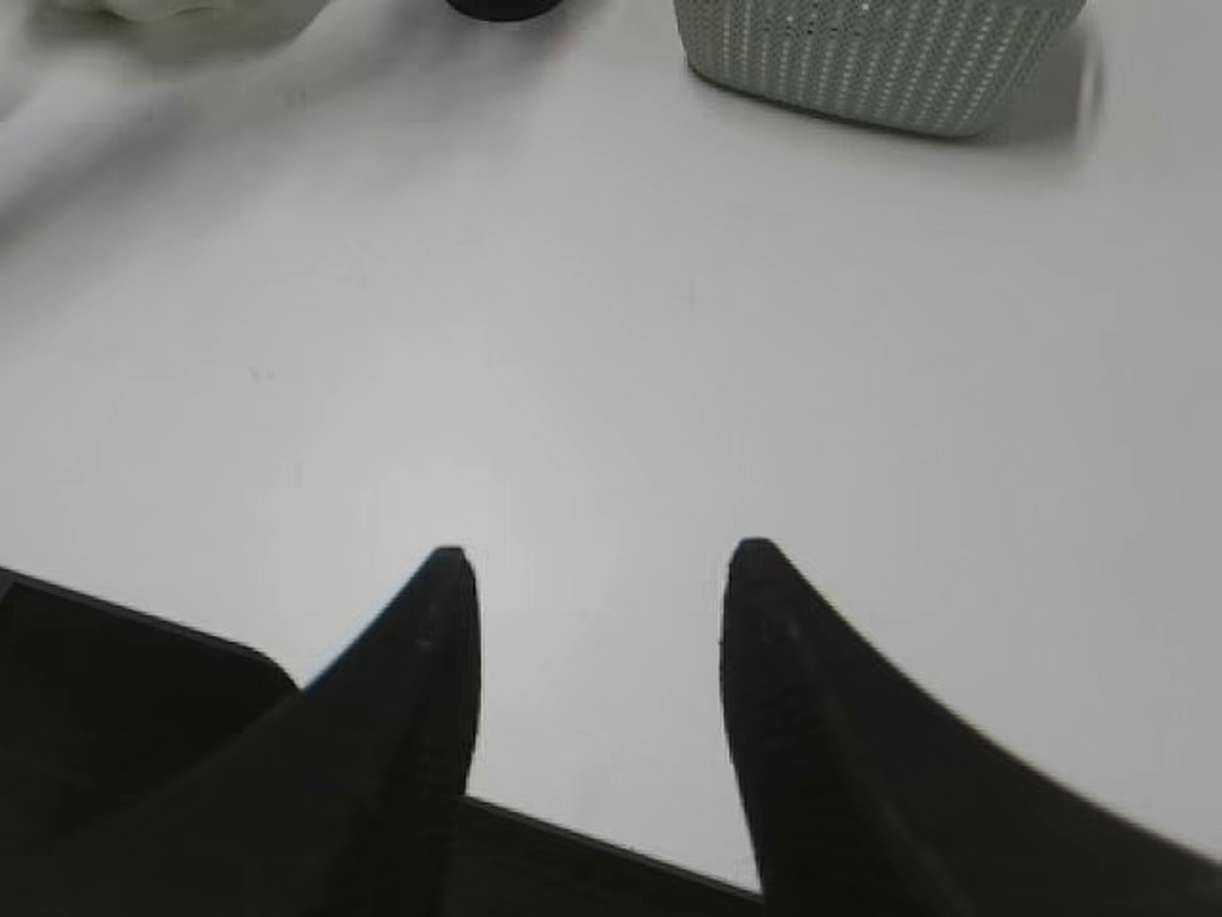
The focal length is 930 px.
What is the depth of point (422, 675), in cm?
8.8
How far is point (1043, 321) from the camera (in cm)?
40.0
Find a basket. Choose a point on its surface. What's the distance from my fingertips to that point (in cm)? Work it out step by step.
Where the fingertips would meet: pixel (606, 620), depth ~ 12.1 cm
Basket: pixel (879, 46), depth ~ 42.3 cm
Ahead = object depth - fingertip depth = 42.3 - 12.1 = 30.2 cm
Right of the fingertips ~ 12.0 cm
Down from the fingertips ~ -19.4 cm
Total distance = sqrt(ahead**2 + right**2 + down**2) = sqrt(30.2**2 + 12.0**2 + (-19.4)**2) = 37.8 cm
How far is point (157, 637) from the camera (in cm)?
32.5
